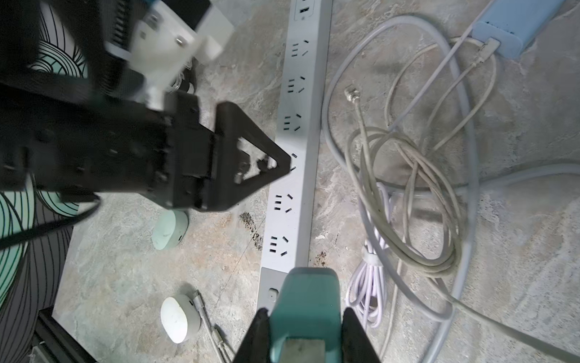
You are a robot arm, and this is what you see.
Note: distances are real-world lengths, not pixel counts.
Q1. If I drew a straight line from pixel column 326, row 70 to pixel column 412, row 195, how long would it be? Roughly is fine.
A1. Approximately 17cm.

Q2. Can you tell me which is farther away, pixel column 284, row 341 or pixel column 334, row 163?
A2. Pixel column 334, row 163, I'd say.

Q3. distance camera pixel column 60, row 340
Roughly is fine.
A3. I'd say 50cm.

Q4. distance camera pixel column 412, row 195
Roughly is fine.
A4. It's about 22cm away.

